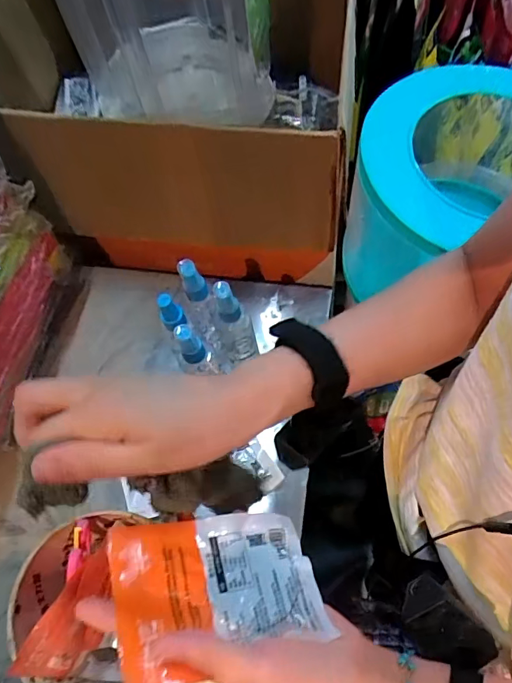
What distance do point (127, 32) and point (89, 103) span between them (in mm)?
137

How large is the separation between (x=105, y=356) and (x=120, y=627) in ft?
1.348

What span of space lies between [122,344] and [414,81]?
0.450 m

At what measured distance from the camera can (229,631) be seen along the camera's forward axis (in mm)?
220

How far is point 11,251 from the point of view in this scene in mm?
539

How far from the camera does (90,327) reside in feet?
1.957

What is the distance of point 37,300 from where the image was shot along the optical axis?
1.869ft

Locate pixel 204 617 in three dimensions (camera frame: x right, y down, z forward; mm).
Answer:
(-29, 156, 224)

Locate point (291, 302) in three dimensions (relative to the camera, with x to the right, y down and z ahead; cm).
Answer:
(5.1, -3.6, 59.7)

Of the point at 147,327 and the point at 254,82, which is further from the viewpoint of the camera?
the point at 254,82

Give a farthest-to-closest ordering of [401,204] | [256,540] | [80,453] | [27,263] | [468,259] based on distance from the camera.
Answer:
1. [401,204]
2. [27,263]
3. [468,259]
4. [256,540]
5. [80,453]

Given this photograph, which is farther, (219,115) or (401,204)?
(219,115)

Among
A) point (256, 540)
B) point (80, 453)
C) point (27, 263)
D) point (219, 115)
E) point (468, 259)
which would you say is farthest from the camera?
point (219, 115)

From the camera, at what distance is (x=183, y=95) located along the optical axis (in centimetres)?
68.7

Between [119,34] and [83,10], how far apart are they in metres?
0.034

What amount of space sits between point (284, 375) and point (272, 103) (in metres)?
0.500

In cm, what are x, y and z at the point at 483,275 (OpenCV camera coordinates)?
(15.4, -3.8, 30.2)

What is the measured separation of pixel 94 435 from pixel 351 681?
186mm

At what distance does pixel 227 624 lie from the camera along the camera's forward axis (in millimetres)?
222

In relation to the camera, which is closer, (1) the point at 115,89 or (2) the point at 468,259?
(2) the point at 468,259

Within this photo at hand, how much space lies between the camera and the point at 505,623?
0.820 ft

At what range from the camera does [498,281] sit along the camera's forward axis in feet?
0.972

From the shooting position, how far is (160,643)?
0.610ft
